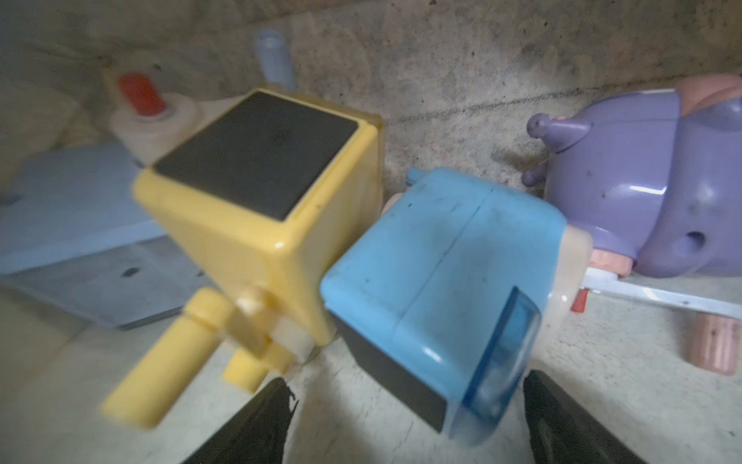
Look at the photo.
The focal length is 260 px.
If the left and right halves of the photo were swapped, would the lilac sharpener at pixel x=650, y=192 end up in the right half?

No.

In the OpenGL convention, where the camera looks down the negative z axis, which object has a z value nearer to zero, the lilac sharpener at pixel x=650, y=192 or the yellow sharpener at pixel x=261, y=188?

The yellow sharpener.

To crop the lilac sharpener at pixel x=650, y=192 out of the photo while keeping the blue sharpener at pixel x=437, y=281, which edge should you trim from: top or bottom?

Top.

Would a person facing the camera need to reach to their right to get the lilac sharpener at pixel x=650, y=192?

No.

